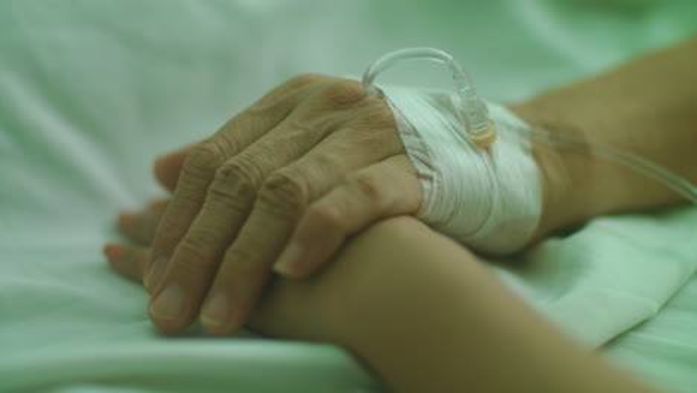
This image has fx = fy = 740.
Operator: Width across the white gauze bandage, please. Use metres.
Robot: 0.060 metres
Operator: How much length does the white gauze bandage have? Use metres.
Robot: 0.085 metres
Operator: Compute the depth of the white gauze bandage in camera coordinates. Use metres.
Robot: 0.302 metres
